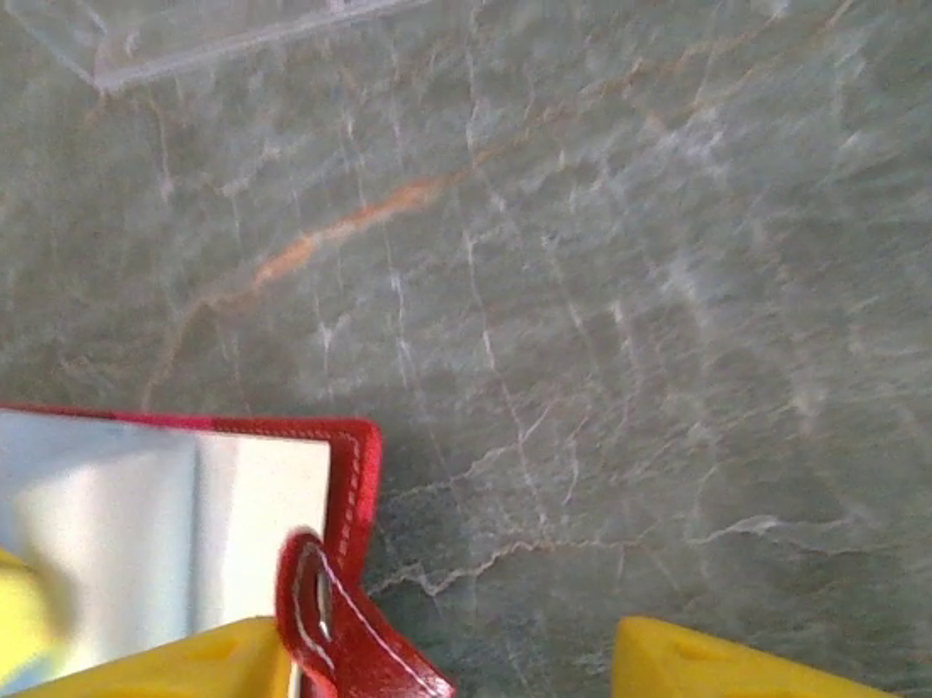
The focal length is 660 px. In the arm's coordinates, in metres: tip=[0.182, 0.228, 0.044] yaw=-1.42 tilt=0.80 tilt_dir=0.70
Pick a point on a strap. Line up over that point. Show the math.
Strap: pixel (348, 670)
Where the gripper would land: (537, 624)
Gap right in the picture ≈ -0.019 m
Gap up in the picture ≈ -0.004 m
Picture right, in the arm's axes = (cos(yaw), sin(yaw)) = (cos(-1.42), sin(-1.42)) = (0.150, -0.989)
Picture up, in the arm's axes = (-sin(yaw), cos(yaw)) = (0.989, 0.150)
Move = gap right · picture right + gap up · picture up = -0.019 · (0.150, -0.989) + (-0.004) · (0.989, 0.150) = (-0.007, 0.018) m
New position = tip + move = (0.182, 0.228) + (-0.007, 0.018) = (0.175, 0.246) m
Distance to move = √((-0.007)² + 0.018²) = 0.019 m
Already lined up (within 0.02 m)? 0.019 < 0.02, so yes
